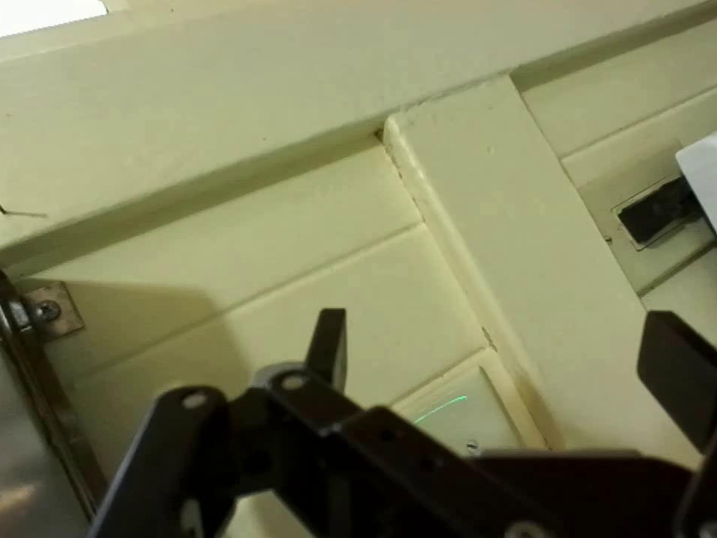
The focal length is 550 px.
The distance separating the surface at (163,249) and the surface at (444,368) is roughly 164 mm.
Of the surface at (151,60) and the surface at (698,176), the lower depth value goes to the surface at (151,60).
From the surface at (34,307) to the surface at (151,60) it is 137 mm.
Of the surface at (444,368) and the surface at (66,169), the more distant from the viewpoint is the surface at (444,368).
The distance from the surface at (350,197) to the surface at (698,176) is 225 mm.
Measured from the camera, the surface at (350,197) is 323 mm away.
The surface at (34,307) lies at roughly 254 mm from the camera.
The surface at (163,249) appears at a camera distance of 282 mm.
